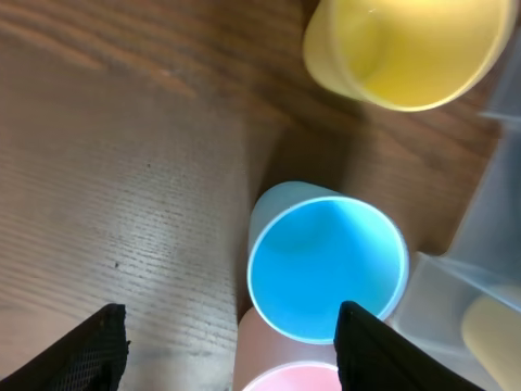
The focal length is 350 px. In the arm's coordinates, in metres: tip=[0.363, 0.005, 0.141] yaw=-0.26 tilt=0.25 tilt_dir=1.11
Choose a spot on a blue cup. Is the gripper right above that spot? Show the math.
Blue cup: pixel (327, 261)
Spot straight below the gripper: (210, 197)
Error right in the image: about 0.076 m
Error up in the image: about -0.036 m
Image right, in the arm's axes = (cos(yaw), sin(yaw)) = (cos(-0.26), sin(-0.26)) = (0.966, -0.257)
Image up, in the arm's axes = (-sin(yaw), cos(yaw)) = (0.257, 0.966)
Move = error right * image right + error up * image up = 0.076 * (0.966, -0.257) + (-0.036) * (0.257, 0.966) = (0.064, -0.054) m
New position = tip + move = (0.363, 0.005) + (0.064, -0.054) = (0.427, -0.049) m
Distance to move = sqrt(0.064^2 + (-0.054)^2) = 0.084 m
Lined up (within 0.02 m)? 0.084 >= 0.02, so no
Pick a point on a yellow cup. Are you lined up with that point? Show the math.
Yellow cup: pixel (411, 49)
Spot straight below the gripper: (210, 197)
Error right in the image: about 0.113 m
Error up in the image: about 0.094 m
Image right, in the arm's axes = (cos(yaw), sin(yaw)) = (cos(-0.26), sin(-0.26)) = (0.966, -0.257)
Image up, in the arm's axes = (-sin(yaw), cos(yaw)) = (0.257, 0.966)
Move = error right * image right + error up * image up = 0.113 * (0.966, -0.257) + 0.094 * (0.257, 0.966) = (0.133, 0.062) m
New position = tip + move = (0.363, 0.005) + (0.133, 0.062) = (0.496, 0.067) m
Distance to move = sqrt(0.133^2 + 0.062^2) = 0.147 m
Lined up (within 0.02 m)? 0.147 >= 0.02, so no
